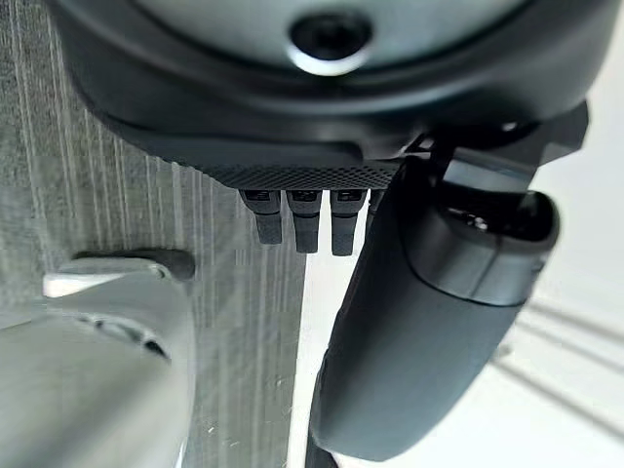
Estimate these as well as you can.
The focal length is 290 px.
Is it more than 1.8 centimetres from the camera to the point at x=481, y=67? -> yes
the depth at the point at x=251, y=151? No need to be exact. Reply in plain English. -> Close to 6 centimetres.
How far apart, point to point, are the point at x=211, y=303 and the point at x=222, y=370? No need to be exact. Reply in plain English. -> approx 19 centimetres
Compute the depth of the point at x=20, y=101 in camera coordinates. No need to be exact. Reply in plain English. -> Roughly 41 centimetres from the viewpoint.
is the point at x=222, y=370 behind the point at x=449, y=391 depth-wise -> yes
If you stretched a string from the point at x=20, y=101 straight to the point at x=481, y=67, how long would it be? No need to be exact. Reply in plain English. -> About 62 centimetres.
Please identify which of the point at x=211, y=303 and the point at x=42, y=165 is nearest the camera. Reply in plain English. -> It's the point at x=42, y=165.
